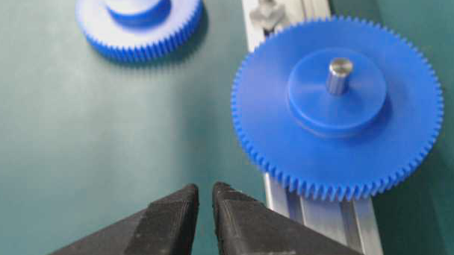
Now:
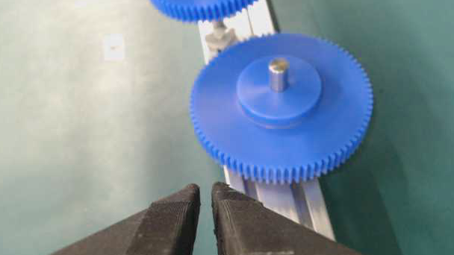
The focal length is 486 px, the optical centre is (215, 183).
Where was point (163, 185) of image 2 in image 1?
[191, 180]
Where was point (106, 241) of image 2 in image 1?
on the gripper
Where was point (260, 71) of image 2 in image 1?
[316, 67]
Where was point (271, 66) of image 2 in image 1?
[332, 66]
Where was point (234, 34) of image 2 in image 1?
[284, 12]
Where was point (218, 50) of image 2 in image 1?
[264, 30]
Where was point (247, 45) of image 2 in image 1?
[301, 30]
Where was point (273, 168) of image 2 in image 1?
[324, 184]
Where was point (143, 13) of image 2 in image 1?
out of view
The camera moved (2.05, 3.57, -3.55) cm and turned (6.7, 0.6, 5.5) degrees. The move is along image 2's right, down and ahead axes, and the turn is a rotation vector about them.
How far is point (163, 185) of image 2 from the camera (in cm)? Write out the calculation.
Match in image 1: (191, 180)
Lens distortion: small
Corrected for the turn = (191, 180) rotated by (-6.7, -0.6, -5.5) degrees = (188, 240)
Parallax in y = 240 - 185 = 55 px
Pixels from centre = 240 - 183 = 57 px
Depth = (focal length * move down - pixels from centre * move ahead) / parallax = (486 * 3.57 - 57 * (-3.55)) / 55 = (1735.02 - (-202.35)) / 55 = 1937.37 / 55 = 35.2 cm
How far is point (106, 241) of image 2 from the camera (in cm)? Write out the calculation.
Match in image 1: it moves with the camera, so can't triangulate
Estimated depth ~ 9.5 cm
